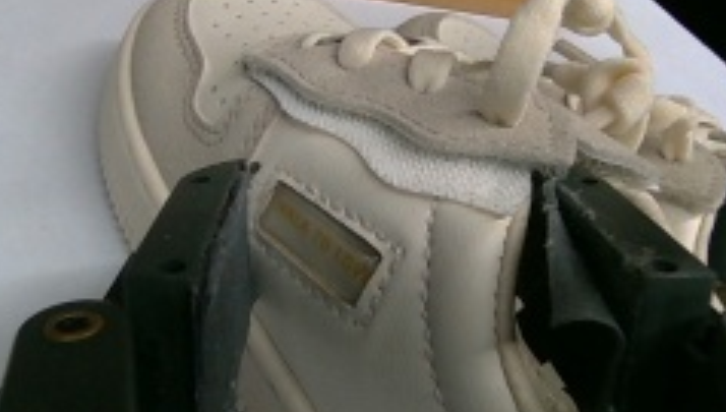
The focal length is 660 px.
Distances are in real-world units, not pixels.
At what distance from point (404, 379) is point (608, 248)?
0.030 meters

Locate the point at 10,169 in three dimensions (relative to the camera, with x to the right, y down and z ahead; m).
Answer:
(-0.073, -0.008, 0.132)

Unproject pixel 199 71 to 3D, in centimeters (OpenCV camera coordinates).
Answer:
(-2.9, -2.4, 11.6)

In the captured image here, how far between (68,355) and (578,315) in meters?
0.054

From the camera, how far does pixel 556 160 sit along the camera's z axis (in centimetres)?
9.2

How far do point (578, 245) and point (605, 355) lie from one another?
0.015 metres

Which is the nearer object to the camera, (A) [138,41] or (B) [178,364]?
(B) [178,364]

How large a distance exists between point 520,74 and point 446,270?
0.096ft

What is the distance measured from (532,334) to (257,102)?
0.053 m

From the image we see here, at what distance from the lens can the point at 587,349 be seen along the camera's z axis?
0.255 feet

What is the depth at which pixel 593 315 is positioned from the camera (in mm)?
76

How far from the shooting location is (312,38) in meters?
0.114

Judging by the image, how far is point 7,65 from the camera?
0.150 m

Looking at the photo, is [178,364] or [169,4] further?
[169,4]

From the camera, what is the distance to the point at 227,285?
8.3cm

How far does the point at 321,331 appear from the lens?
0.092m

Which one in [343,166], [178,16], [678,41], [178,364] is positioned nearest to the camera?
[178,364]

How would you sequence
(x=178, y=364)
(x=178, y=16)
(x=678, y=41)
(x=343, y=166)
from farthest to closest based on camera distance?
(x=678, y=41) → (x=178, y=16) → (x=343, y=166) → (x=178, y=364)

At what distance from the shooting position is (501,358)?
8.2 cm

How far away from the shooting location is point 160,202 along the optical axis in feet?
0.359

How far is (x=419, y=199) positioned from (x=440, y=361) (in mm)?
21

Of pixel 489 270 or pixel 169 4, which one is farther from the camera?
pixel 169 4

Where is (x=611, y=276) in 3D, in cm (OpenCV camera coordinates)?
(2.8, 0.8, 7.7)
